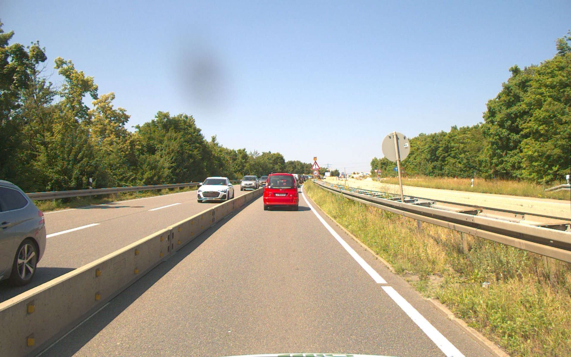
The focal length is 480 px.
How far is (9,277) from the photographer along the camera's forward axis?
240 inches

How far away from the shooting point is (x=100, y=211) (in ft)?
67.8

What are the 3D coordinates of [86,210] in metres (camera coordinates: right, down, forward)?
(-9.08, 1.47, 21.41)

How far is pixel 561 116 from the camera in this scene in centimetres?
3379

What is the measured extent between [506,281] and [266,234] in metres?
7.55

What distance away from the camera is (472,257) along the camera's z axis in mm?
6985

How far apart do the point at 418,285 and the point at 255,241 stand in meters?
5.41

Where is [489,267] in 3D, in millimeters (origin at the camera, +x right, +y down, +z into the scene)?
(2837, 1244, 6854)

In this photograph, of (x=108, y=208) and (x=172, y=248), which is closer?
(x=172, y=248)

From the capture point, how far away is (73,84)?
3436cm

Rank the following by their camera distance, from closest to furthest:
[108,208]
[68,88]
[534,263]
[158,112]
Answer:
1. [534,263]
2. [108,208]
3. [68,88]
4. [158,112]

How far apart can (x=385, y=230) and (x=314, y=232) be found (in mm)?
2705

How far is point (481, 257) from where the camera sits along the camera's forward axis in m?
7.63

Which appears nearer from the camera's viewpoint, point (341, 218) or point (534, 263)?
point (534, 263)

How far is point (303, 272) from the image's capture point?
25.4ft

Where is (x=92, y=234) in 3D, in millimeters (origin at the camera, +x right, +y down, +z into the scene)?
(-5054, 1439, 12291)

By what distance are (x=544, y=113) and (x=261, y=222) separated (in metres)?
28.4

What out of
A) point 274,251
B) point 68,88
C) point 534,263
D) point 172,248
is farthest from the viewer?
point 68,88

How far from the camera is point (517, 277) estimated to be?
6339 mm

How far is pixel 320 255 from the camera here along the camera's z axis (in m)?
9.38

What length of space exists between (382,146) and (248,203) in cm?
1567

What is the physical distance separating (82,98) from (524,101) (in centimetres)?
3395

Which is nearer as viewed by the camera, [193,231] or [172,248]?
[172,248]
